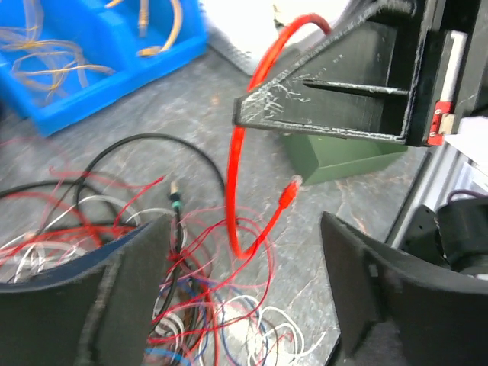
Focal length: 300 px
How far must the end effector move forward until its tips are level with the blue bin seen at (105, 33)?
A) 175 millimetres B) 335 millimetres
B)
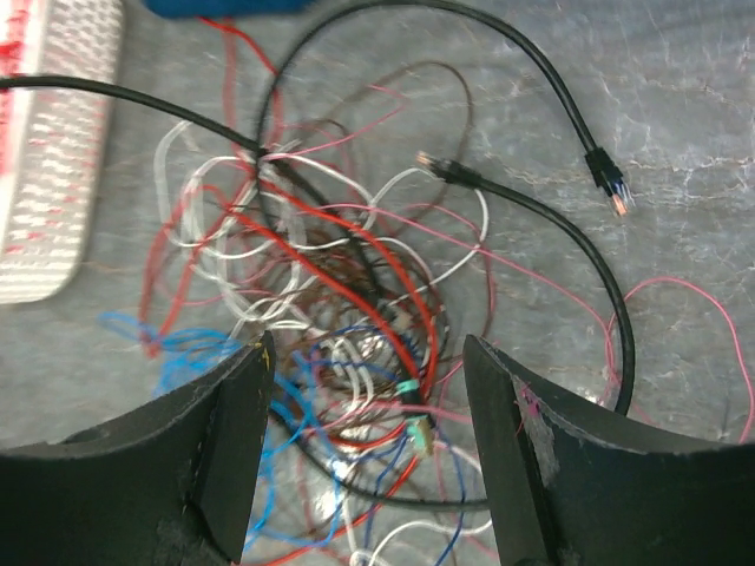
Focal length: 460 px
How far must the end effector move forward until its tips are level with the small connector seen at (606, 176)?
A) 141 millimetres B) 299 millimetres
A)
